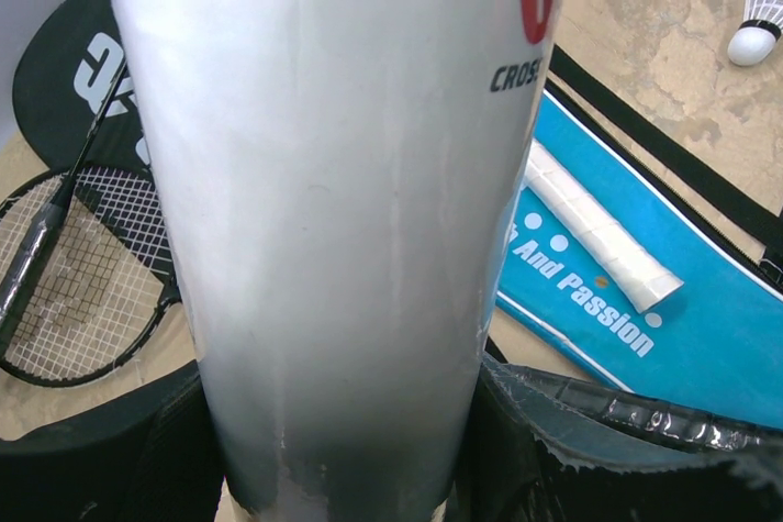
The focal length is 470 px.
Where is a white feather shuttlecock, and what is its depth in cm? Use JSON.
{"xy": [761, 30], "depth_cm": 32.9}
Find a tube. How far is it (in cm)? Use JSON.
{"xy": [338, 114], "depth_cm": 5.2}
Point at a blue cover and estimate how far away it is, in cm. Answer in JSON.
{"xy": [726, 352], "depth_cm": 27.8}
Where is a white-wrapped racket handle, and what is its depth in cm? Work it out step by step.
Pixel: (641, 277)
Edges: (579, 242), (608, 213)
Apparent span = √((608 - 579)² + (242 - 213)²) = 41 px
Real span ≈ 2.6 cm
Depth = focal length · real span / apparent span = 470 · 2.6 / 41 = 29.8 cm
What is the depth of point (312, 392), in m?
0.075
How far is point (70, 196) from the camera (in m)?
0.428
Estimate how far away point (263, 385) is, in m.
0.076
